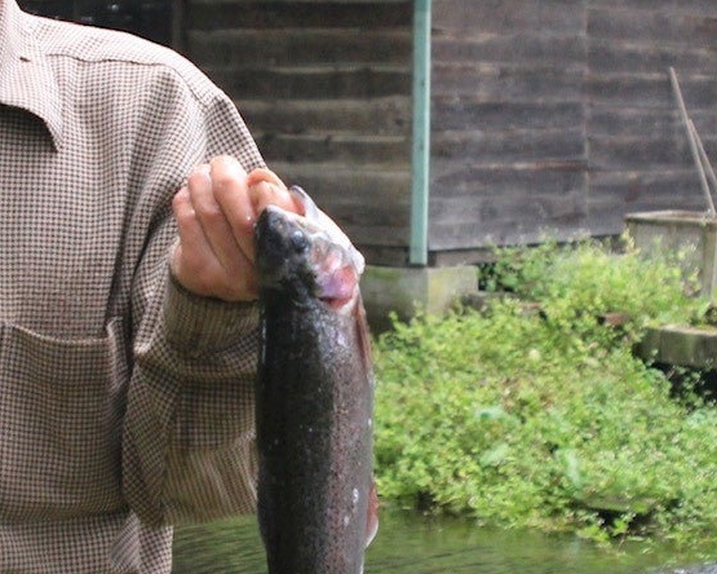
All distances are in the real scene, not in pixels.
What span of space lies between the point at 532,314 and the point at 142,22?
15.7ft

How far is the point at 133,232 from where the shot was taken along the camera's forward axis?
8.37 ft

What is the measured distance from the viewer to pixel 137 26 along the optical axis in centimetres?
1709

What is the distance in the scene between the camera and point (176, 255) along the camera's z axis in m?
2.27

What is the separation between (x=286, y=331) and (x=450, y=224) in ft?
44.1

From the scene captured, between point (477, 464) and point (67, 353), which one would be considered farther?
point (477, 464)

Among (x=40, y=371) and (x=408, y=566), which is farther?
(x=408, y=566)

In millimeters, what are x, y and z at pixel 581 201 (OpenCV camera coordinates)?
(1916, -735, 17004)

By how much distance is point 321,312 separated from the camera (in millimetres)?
2181

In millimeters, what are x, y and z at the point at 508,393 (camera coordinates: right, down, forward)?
(965, 683, 12864)

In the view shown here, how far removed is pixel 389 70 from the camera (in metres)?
15.6

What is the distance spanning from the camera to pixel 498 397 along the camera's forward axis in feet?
41.9

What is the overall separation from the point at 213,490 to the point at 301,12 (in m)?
13.9

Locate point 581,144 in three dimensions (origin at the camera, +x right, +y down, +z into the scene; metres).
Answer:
(1.92, -1.22, 17.00)

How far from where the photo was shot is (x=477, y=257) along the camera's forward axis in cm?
1591

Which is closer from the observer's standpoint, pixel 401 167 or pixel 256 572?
pixel 256 572

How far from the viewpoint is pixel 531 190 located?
650 inches

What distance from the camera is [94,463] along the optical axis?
2.53 metres

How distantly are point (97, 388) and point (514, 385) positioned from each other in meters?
10.6

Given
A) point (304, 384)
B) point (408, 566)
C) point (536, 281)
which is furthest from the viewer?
point (536, 281)

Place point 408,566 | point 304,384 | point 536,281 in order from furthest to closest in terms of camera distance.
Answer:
point 536,281, point 408,566, point 304,384

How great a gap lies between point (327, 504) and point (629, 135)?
51.1 feet

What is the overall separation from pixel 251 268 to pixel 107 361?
362mm
